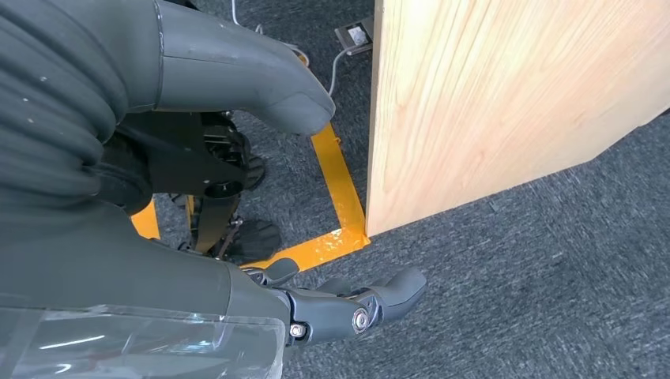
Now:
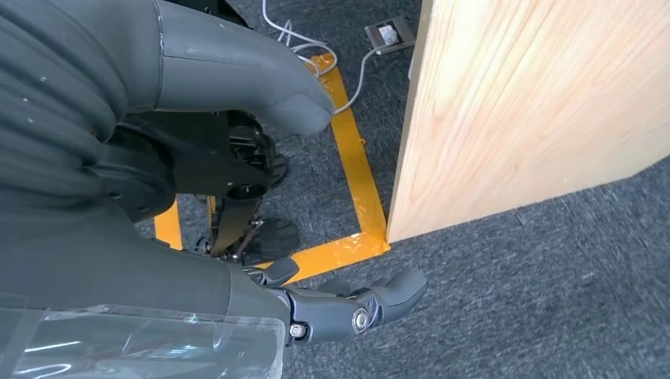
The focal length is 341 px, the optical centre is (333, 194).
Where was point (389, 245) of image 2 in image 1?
[369, 238]
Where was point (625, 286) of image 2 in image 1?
[591, 262]
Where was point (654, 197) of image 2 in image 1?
[612, 178]
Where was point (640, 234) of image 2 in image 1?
[602, 213]
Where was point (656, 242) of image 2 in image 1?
[617, 219]
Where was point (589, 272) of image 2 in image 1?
[558, 252]
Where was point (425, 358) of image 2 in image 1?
[409, 345]
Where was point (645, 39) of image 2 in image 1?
[579, 26]
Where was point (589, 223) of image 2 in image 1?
[555, 205]
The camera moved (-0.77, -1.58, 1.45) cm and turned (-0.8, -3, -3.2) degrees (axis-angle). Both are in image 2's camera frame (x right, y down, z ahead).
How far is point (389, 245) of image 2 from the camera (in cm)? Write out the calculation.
In image 1: (369, 238)
Lens distortion: small
Corrected for the turn = (369, 238) rotated by (0.8, 3, 3.2) degrees = (385, 236)
Parallax in y = 236 − 245 = -9 px, too small to triangulate
Estimated depth ≈ 73.6 cm
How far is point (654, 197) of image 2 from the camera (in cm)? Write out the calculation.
In image 1: (612, 178)
Lens distortion: small
Corrected for the turn = (612, 178) rotated by (0.8, 3, 3.2) degrees = (644, 189)
Parallax in x = 644 − 654 = -10 px
Pixels from centre = 644 − 333 = 311 px
Depth = (focal length × move right − pixels from centre × move ahead) / parallax = (341 × (-0.77) − 311 × 1.45) / (-10) = (-262.57 − 450.95) / (-10) = -713.52 / (-10) = 71.4 cm
